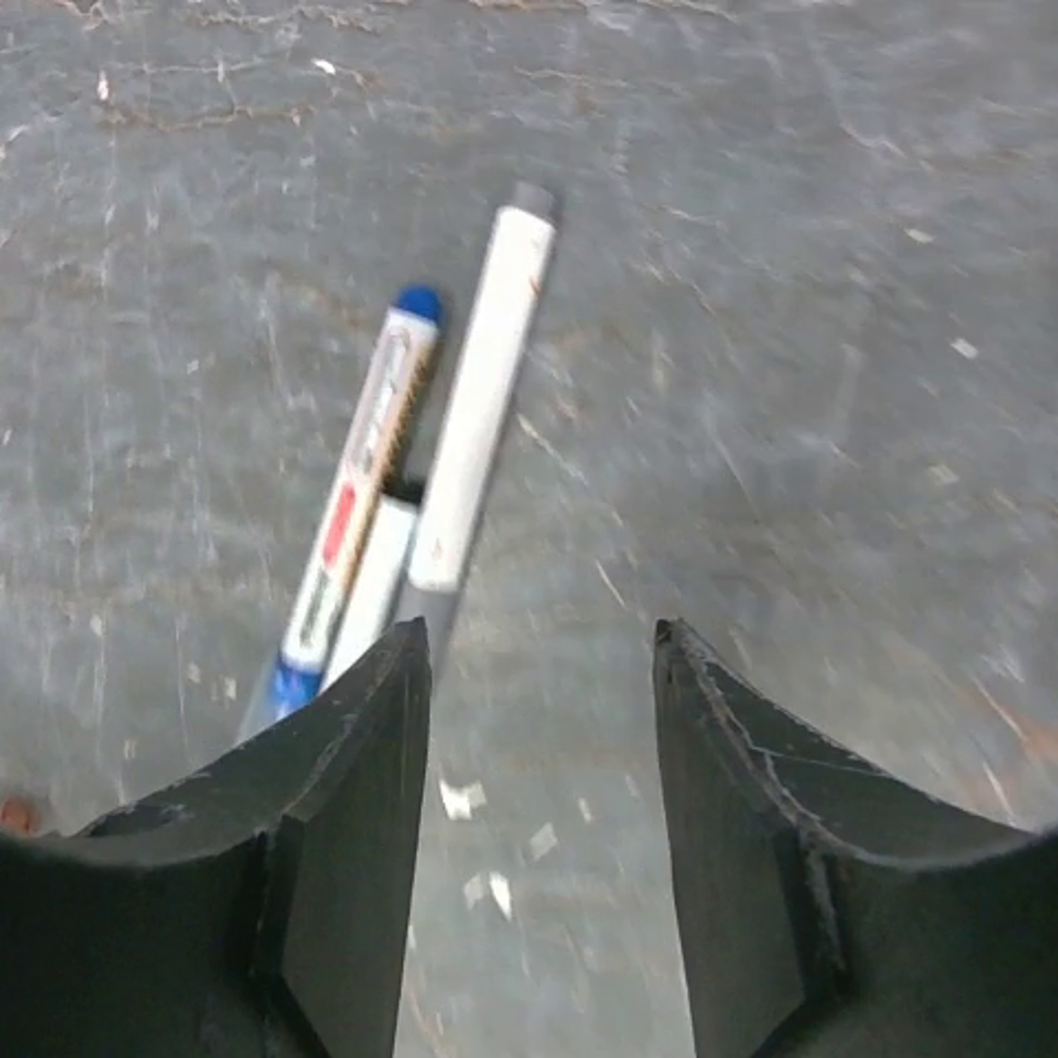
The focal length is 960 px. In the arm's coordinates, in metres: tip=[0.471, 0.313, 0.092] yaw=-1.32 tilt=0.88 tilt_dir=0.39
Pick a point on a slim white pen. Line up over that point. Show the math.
Slim white pen: pixel (527, 214)
Spot straight below the gripper: (601, 597)
Offset right in the picture ≈ -0.016 m
Offset up in the picture ≈ 0.088 m
Picture right, in the arm's axes = (cos(yaw), sin(yaw)) = (cos(-1.32), sin(-1.32)) = (0.248, -0.969)
Picture up, in the arm's axes = (-sin(yaw), cos(yaw)) = (0.969, 0.248)
Move = offset right × picture right + offset up × picture up = -0.016 × (0.248, -0.969) + 0.088 × (0.969, 0.248) = (0.081, 0.037) m
Goal = tip + move = (0.471, 0.313) + (0.081, 0.037) = (0.552, 0.350) m
Length of the move = √(0.081² + 0.037²) = 0.089 m
Lined up to begin with (within 0.02 m)? 0.089 ≥ 0.02, so no
